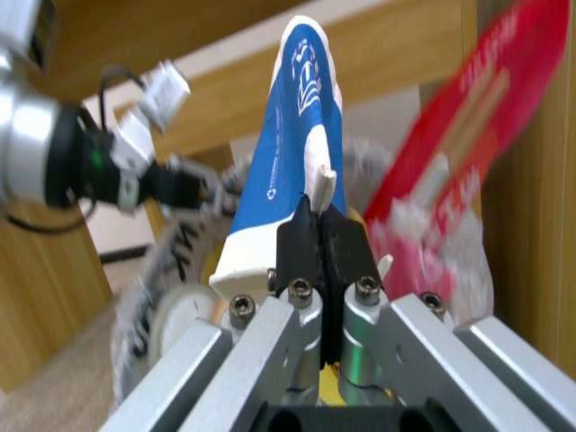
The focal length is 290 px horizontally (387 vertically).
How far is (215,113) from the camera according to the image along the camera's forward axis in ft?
1.58

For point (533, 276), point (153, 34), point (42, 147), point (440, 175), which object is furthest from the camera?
point (153, 34)

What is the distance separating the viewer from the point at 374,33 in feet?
1.26

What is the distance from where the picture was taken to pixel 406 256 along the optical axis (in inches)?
5.91

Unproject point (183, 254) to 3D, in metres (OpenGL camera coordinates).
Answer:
(-0.086, -0.024, -0.240)

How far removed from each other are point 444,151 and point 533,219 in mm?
406

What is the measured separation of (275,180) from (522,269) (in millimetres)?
519

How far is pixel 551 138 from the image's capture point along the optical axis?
14.06 inches

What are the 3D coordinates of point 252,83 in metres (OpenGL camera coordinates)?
(-0.053, 0.152, -0.445)

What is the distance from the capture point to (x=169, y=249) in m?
0.23

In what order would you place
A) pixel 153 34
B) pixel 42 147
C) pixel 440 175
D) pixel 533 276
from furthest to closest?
pixel 153 34 → pixel 533 276 → pixel 42 147 → pixel 440 175

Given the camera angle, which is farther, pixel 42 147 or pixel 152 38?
pixel 152 38

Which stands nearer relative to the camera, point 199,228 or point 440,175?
point 440,175

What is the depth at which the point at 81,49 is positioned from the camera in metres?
0.89

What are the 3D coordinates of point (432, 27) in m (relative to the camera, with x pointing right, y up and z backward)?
(0.185, 0.179, -0.367)

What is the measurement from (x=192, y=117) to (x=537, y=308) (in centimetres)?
59.0

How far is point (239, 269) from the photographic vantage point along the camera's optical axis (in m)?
0.13

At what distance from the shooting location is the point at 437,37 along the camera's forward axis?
1.209 feet

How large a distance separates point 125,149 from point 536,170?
0.50 meters

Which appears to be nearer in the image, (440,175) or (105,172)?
(440,175)

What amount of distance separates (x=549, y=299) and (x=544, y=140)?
16.9 centimetres

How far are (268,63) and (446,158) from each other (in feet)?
1.10

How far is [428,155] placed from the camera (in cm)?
14.3
